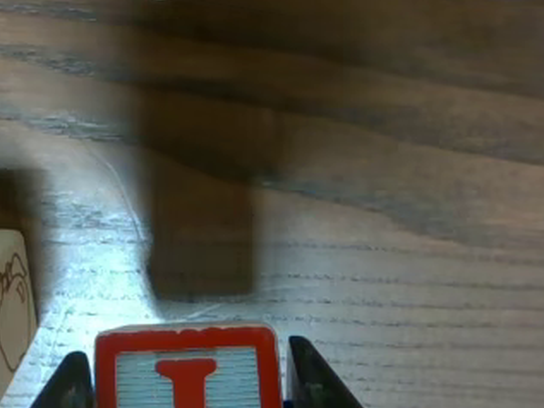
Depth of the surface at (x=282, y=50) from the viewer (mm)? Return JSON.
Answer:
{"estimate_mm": 117}
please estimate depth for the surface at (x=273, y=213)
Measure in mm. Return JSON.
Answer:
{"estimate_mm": 128}
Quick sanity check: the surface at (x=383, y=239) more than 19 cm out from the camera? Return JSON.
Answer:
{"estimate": false}
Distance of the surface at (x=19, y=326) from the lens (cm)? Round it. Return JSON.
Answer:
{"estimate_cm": 12}
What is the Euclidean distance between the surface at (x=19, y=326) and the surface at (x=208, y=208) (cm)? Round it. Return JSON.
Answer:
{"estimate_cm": 5}
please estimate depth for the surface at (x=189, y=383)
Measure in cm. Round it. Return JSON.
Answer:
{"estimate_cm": 9}
